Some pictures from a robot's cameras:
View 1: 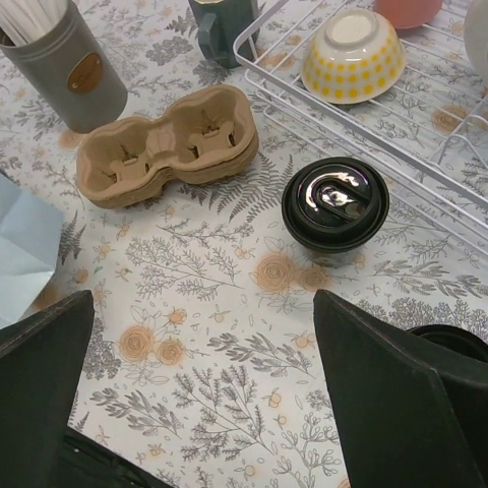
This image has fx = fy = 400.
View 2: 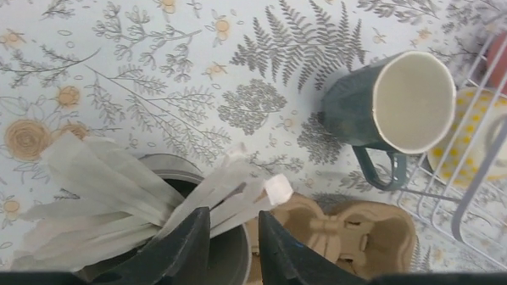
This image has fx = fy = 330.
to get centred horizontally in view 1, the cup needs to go right.
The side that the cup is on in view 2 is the right.
